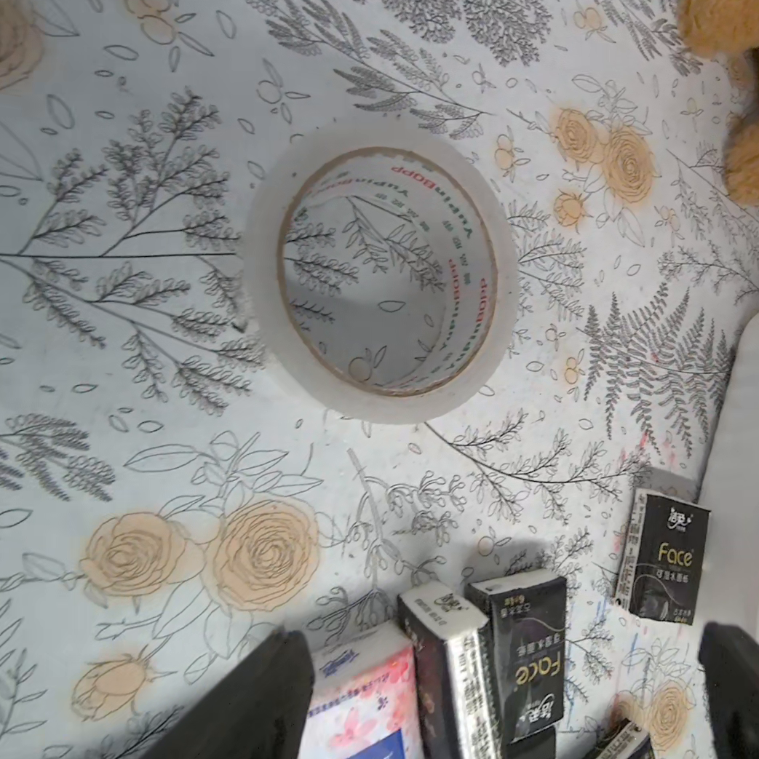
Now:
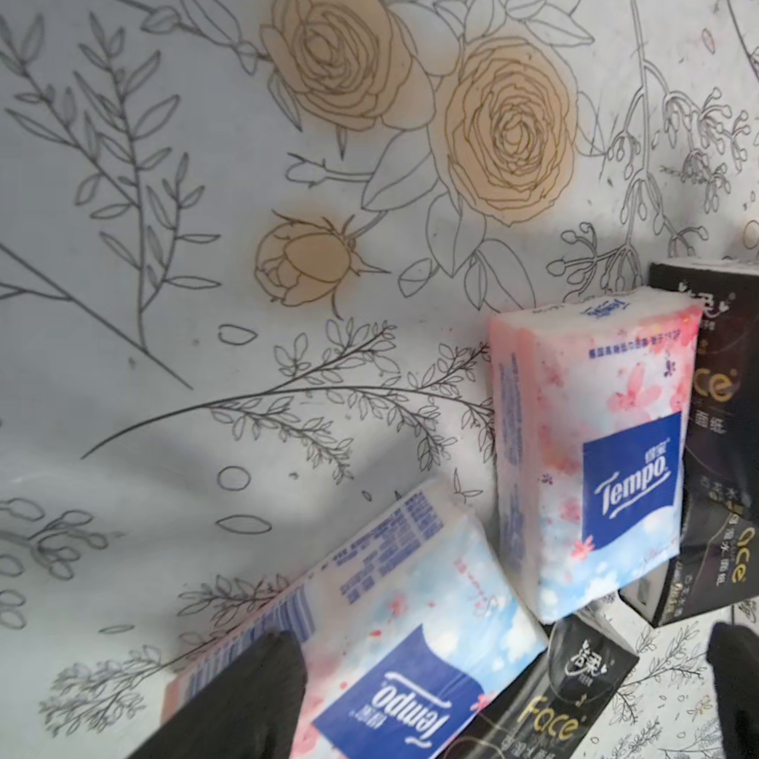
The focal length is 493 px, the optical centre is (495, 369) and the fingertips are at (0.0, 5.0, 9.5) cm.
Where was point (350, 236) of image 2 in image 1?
[145, 658]
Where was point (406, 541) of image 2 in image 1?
out of view
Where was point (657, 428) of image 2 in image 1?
[378, 749]
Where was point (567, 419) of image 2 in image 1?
out of view
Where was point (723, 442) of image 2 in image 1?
[438, 742]
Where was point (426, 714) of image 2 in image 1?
out of view
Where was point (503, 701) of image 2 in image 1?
out of view
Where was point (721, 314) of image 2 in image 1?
[421, 651]
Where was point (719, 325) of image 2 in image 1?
[422, 658]
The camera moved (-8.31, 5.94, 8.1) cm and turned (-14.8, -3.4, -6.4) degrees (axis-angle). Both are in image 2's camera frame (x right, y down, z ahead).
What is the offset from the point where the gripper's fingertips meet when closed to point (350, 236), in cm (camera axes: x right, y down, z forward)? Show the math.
Match in image 1: (145, 658)
Lens distortion: small, but non-square pixels can throw off triangulation
Depth by eye ~ 10.8 cm
Right of the camera = (x - centre x) * depth / focal length = (350 - 495) * 10.8 / 493 = -3.2 cm
Down from the camera = (y - centre y) * depth / focal length = (236 - 369) * 10.8 / 493 = -2.9 cm
Offset = (right, down, depth) - fingertips = (-3.2, -2.9, 10.8) - (0.0, 5.0, 9.5) = (-3.2, -7.9, 1.3) cm
Between the fingers? no
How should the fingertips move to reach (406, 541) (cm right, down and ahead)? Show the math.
Match in image 1: out of view, so can't triangulate
Depth by eye ~ 11.5 cm
Right of the camera ~ -2.1 cm
Down from the camera ~ 3.7 cm
Offset = (right, down, depth) - fingertips = (-2.1, 3.7, 11.5) - (0.0, 5.0, 9.5) = (-2.1, -1.3, 2.0) cm
Between the fingers? no
